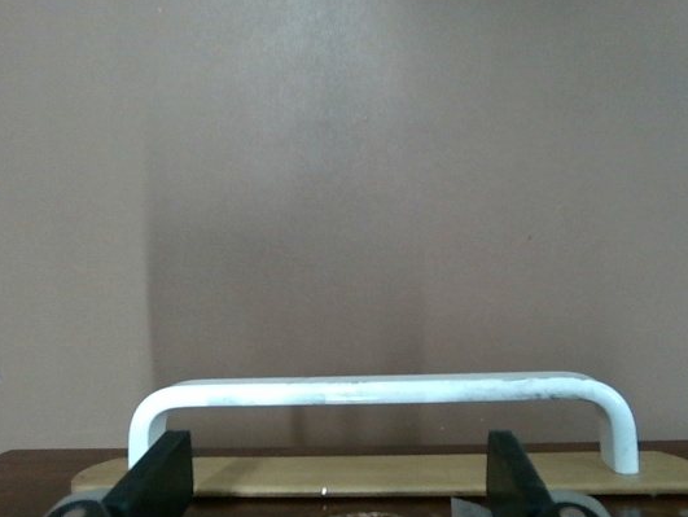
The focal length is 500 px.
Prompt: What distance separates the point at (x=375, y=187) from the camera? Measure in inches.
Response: I'd estimate 12.1 in.

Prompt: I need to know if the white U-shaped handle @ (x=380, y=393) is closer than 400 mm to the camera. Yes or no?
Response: yes

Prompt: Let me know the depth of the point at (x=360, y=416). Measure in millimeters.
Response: Depth: 314 mm.

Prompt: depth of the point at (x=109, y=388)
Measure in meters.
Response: Approximately 0.333 m.

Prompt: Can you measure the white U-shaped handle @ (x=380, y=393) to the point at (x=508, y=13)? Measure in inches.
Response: 9.4 in or so.

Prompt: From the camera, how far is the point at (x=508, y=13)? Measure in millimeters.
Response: Looks like 294 mm.

